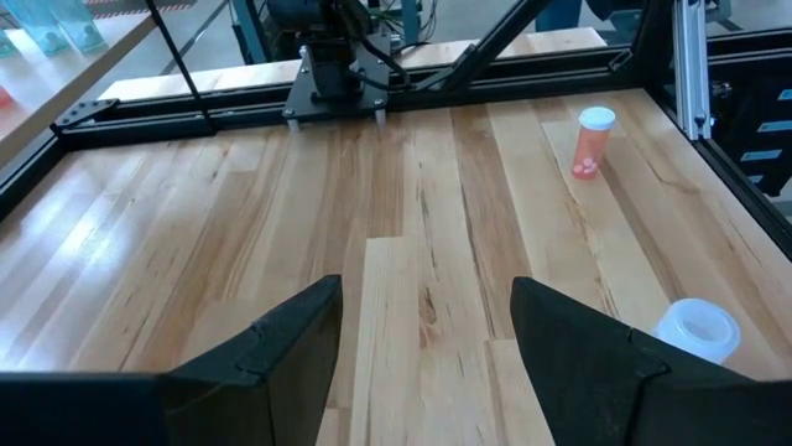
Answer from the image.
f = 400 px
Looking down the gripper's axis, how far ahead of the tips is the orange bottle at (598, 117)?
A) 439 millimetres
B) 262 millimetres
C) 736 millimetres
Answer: B
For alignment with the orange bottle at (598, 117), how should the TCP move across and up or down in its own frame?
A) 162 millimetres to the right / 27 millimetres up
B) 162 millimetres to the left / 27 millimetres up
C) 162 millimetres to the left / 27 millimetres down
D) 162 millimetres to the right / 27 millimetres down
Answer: A
